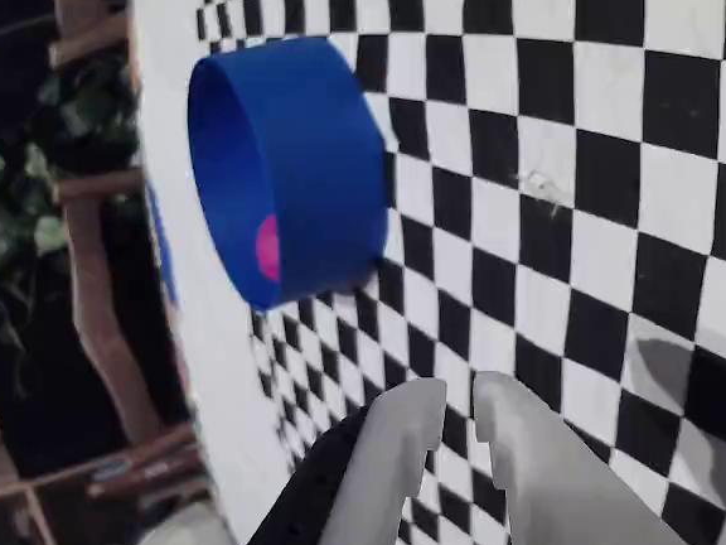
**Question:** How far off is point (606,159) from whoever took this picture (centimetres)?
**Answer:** 14.6 cm

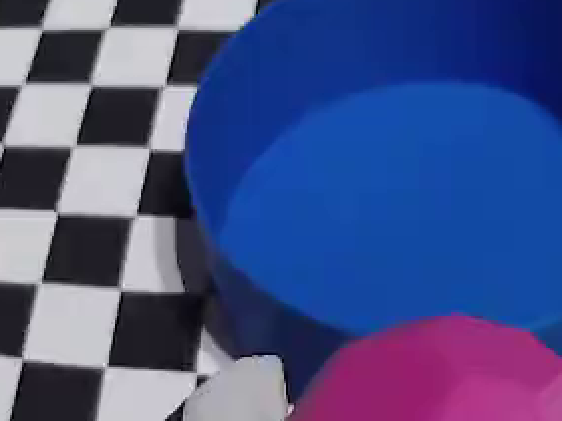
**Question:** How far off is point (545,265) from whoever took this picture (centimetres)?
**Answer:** 23.5 cm

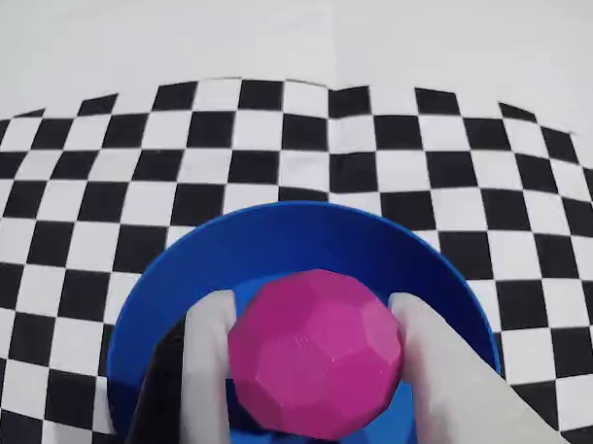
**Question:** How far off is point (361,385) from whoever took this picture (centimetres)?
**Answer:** 9.4 cm

